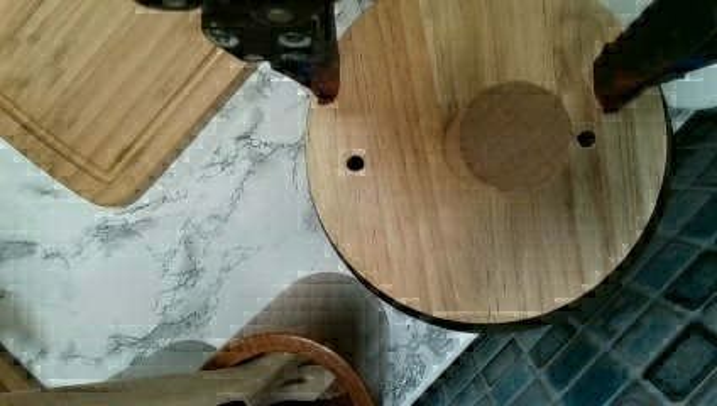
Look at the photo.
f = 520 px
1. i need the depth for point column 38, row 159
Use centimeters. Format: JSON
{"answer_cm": 36.7}
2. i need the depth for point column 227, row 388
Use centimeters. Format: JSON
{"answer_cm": 22.0}
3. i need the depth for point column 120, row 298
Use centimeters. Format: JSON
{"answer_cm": 38.6}
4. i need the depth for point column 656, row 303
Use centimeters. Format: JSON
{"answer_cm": 24.6}
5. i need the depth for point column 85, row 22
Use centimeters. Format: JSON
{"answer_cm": 35.9}
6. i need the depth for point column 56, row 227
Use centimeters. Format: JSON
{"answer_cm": 38.7}
